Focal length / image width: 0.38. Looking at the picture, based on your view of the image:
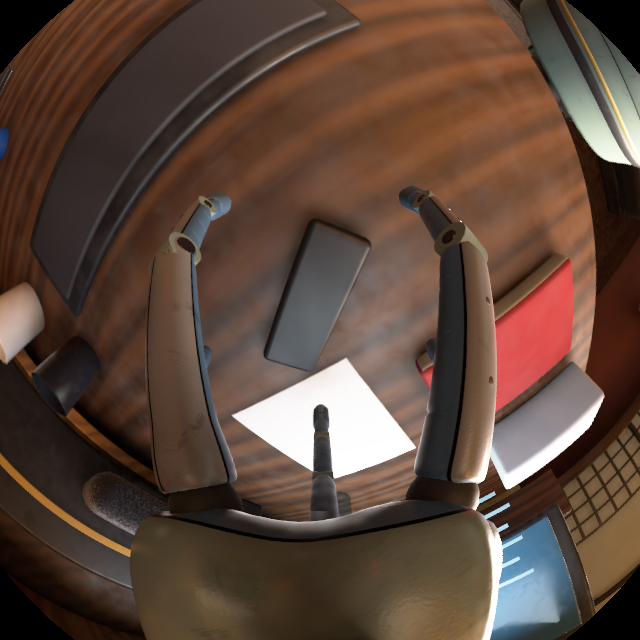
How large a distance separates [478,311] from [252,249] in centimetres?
16.8

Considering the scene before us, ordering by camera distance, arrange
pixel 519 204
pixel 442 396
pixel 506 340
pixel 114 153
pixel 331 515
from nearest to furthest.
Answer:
1. pixel 442 396
2. pixel 331 515
3. pixel 114 153
4. pixel 519 204
5. pixel 506 340

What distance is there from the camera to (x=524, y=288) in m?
0.182

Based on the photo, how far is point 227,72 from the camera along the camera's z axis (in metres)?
0.101

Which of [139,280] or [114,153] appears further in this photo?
[139,280]

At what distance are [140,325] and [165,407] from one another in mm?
235

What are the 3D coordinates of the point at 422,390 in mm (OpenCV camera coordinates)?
(119, 82, 258)

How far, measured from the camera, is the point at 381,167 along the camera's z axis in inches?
5.97

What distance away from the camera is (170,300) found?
51 millimetres

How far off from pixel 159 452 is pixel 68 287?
0.952 ft

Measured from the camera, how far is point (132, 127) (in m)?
0.106

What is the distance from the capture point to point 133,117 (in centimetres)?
10.2

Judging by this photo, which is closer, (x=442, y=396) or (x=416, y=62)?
(x=442, y=396)

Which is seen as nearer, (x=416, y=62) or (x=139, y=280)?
(x=416, y=62)

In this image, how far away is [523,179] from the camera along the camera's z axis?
14.5 centimetres

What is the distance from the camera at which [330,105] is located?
0.419ft

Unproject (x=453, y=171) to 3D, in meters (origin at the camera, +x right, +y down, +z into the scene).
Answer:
(0.108, -0.120, 0.150)

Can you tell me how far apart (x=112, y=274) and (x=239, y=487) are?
0.432 meters

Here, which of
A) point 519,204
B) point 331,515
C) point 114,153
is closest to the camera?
point 331,515

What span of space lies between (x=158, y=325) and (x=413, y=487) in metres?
0.063

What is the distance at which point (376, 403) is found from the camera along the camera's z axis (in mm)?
260

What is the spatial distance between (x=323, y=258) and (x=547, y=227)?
0.247 metres

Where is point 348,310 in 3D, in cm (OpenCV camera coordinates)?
(2.4, -0.8, 20.7)
